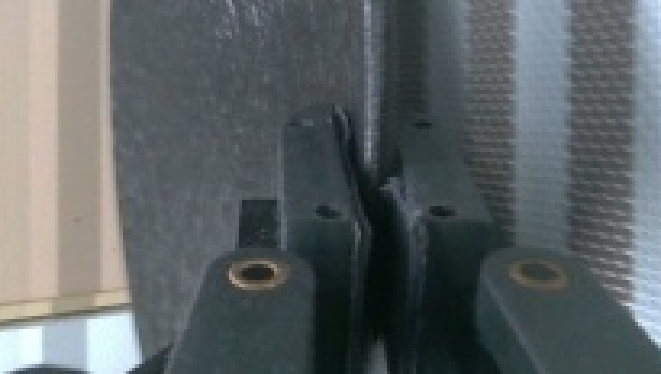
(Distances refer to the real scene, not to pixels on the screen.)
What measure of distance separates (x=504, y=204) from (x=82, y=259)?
1.22 metres

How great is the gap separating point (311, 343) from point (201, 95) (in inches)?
5.98

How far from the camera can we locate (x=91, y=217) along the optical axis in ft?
4.10

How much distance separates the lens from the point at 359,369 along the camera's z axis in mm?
83

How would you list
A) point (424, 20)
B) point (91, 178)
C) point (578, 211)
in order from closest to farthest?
point (578, 211) < point (424, 20) < point (91, 178)

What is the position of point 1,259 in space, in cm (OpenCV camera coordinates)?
(-55.5, 12.2, 115.6)

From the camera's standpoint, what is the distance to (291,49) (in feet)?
0.51

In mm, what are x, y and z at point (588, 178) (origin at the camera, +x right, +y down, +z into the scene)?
(40, -1, 112)

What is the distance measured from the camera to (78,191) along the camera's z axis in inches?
48.54

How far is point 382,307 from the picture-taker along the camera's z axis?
8.9cm

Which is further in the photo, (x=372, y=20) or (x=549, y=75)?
(x=549, y=75)

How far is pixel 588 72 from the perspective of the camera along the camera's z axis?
0.360 feet

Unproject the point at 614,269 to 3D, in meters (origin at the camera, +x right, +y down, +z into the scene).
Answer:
(0.042, 0.012, 0.109)

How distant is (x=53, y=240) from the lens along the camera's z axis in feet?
3.96

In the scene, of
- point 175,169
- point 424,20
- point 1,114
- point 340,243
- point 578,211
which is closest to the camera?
point 340,243

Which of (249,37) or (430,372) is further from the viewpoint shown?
(249,37)

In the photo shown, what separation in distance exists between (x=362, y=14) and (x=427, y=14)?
4.8cm

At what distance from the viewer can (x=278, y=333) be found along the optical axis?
0.06 meters

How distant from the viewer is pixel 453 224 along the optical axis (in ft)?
0.25

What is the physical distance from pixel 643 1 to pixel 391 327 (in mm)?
60

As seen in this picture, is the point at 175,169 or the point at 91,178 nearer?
the point at 175,169

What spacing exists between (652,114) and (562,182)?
19 millimetres
